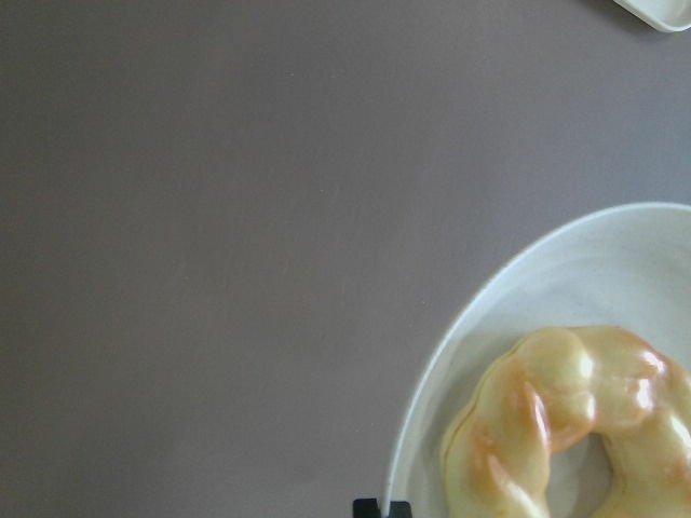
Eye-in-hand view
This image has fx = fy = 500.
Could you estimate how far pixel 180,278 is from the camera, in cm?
Roughly 26.1cm.
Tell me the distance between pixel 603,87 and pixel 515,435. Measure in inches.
Roughly 11.7in.
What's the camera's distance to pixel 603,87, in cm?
Close to 35.4cm.
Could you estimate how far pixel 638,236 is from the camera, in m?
It's about 0.182m away.
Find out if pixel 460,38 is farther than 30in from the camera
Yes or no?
no
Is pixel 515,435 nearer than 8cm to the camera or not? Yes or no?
no
